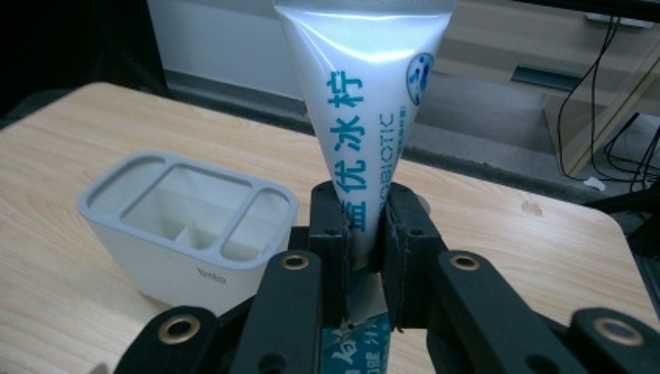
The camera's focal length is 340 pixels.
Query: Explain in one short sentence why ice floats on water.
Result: Ice floats because water expands as it freezes, making ice less dense than liquid water.
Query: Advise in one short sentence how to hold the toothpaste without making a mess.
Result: Grip it gently and keep the cap closed so that squeezing doesn't push paste out.
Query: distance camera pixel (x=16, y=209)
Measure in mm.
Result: ~364 mm
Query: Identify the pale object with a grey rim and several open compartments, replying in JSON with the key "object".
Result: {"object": "toothbrush holder"}
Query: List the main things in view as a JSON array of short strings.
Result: ["toothpaste tube", "divided holder", "gripper", "wooden table", "black cables"]
